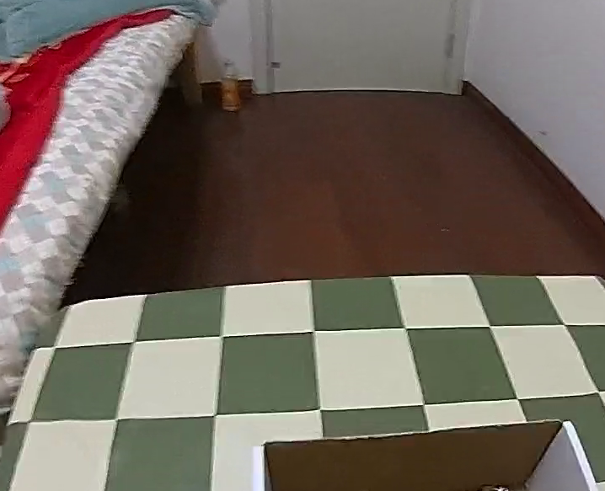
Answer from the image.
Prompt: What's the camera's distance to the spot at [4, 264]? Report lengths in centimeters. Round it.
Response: Maybe 50 cm.

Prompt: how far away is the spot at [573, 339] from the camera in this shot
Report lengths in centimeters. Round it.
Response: Its depth is about 41 cm.

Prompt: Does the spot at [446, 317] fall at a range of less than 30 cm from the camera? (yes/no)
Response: No.

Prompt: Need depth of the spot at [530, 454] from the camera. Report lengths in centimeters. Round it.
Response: About 27 cm.

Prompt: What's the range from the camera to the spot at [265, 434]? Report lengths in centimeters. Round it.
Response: About 34 cm.

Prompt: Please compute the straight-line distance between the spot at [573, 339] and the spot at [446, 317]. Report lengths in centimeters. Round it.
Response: Roughly 12 cm in a straight line.

